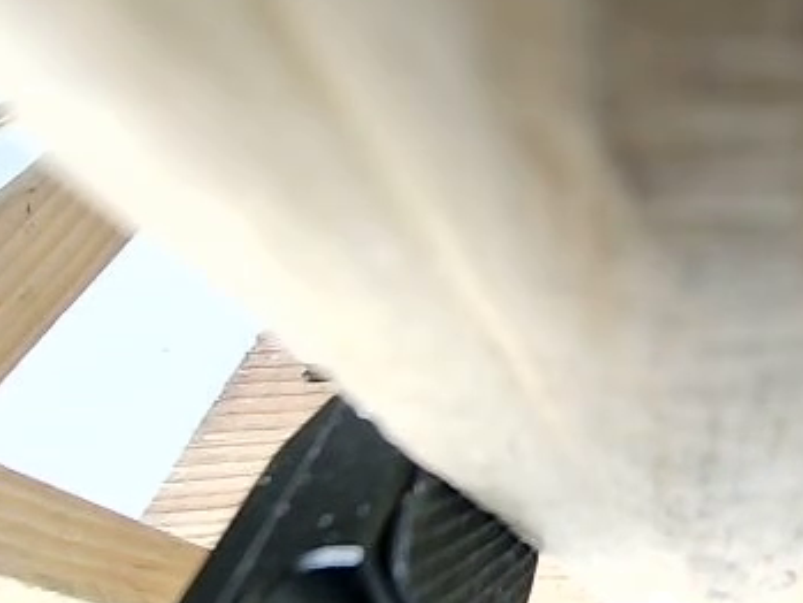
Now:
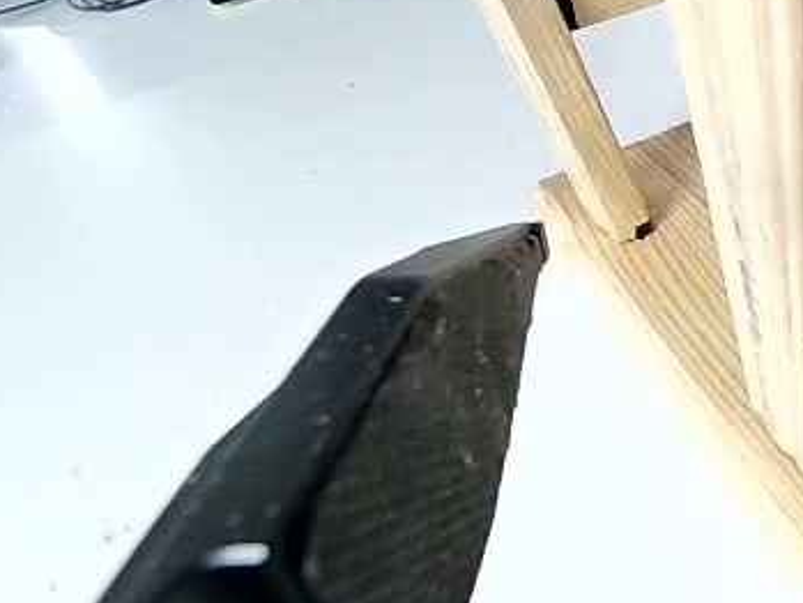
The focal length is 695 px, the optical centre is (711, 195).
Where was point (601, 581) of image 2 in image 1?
out of view
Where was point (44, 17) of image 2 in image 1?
out of view
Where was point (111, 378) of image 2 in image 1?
out of view
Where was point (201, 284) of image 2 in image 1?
out of view
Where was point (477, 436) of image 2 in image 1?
on the gripper
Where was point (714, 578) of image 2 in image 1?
out of view
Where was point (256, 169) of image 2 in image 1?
out of view
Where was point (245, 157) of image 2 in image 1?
out of view
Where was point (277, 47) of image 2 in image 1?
out of view
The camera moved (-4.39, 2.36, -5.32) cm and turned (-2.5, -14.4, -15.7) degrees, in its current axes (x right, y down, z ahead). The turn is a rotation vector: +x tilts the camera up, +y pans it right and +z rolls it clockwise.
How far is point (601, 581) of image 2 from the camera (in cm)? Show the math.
In image 1: out of view, so can't triangulate
Depth by eye ≈ 21.6 cm
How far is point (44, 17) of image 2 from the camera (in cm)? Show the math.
In image 1: out of view, so can't triangulate
Depth by eye ≈ 58.1 cm
